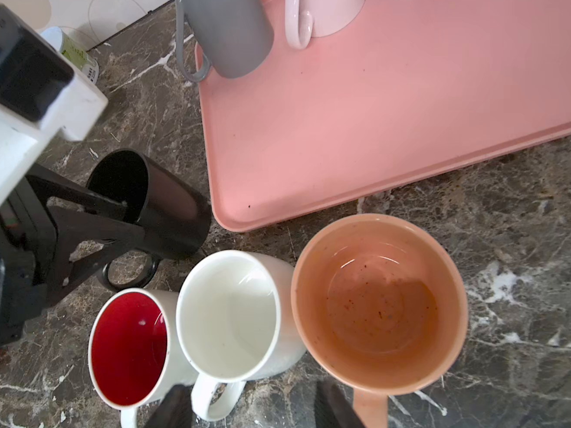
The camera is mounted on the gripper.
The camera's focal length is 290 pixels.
Operator: An arrow in the image starts at the orange mug seen at column 379, row 300 and ends at the white mug seen at column 139, row 363. Ignoring vertical movement, which way does it point, right or left?
Robot: Left.
Operator: Calling sorted(objects, key=lambda o: o.y) on pixel coordinates with y pointing down, which is first, the handle seen at column 203, row 395 or the orange mug seen at column 379, row 300?
Robot: The orange mug.
Operator: Relative to the white mug seen at column 139, row 363, does the gripper go away from or toward it when sliding slightly left in the camera's view?
Robot: Toward.
Operator: If a divider is placed between the handle seen at column 203, row 395 and the orange mug seen at column 379, row 300, on which side of it in the image does the orange mug seen at column 379, row 300 end up, left or right?
Robot: Right.
